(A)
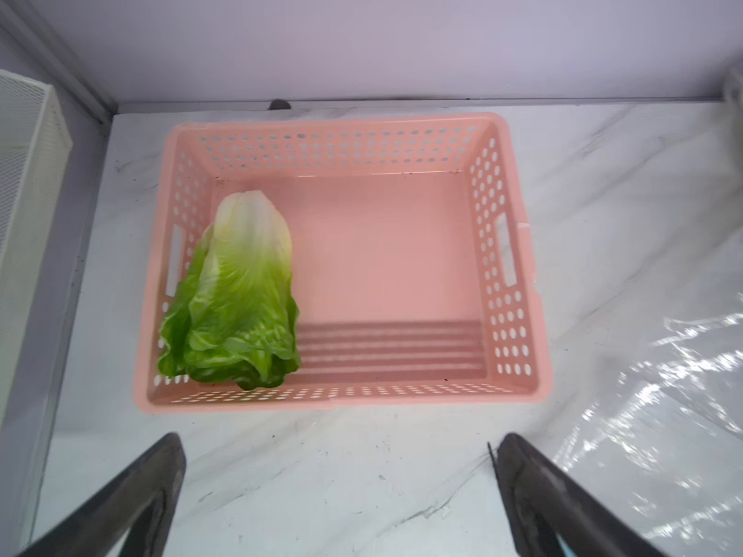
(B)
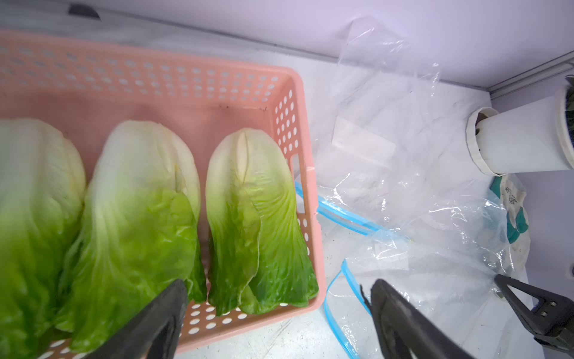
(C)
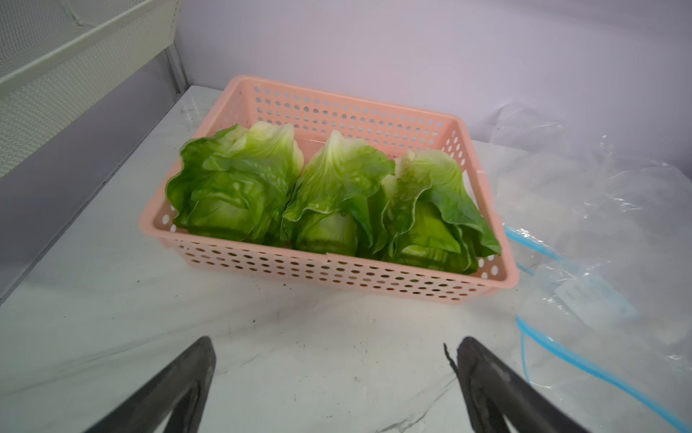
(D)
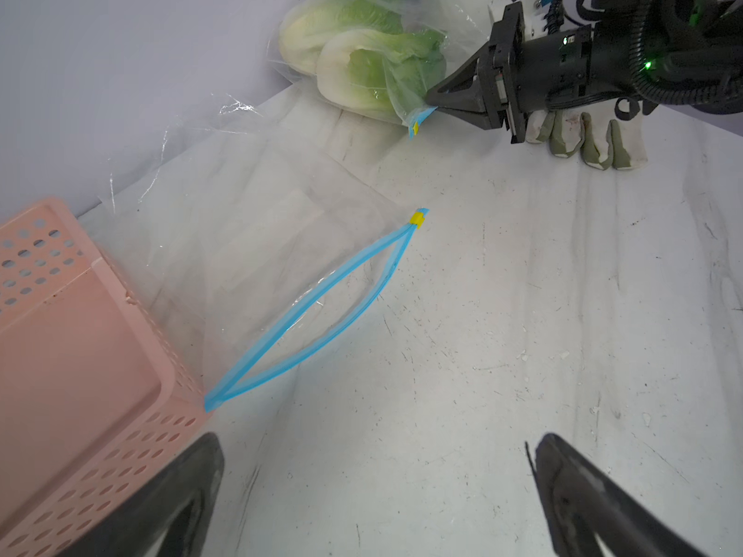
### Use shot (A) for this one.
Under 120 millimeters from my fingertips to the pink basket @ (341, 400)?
no

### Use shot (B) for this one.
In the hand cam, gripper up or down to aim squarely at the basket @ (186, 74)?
up

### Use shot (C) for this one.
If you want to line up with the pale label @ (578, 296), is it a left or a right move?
right

